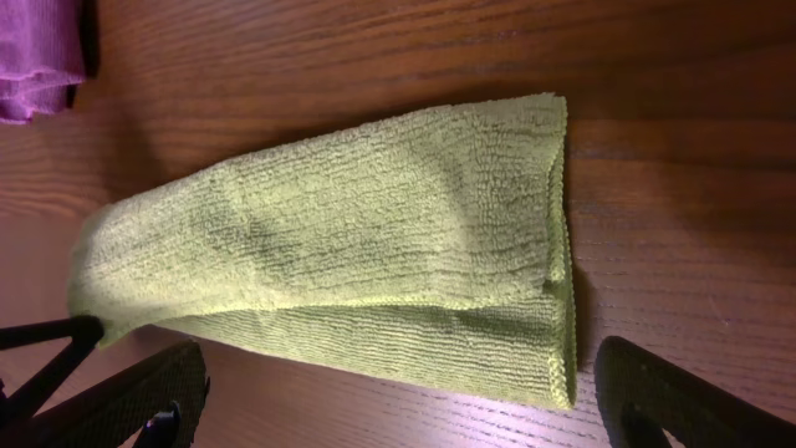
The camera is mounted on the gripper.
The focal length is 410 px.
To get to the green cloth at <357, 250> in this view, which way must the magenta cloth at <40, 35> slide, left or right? Right.
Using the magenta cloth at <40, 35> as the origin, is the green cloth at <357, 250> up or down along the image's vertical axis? Down.
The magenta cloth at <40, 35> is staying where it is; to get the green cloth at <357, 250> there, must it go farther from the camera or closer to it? Farther.
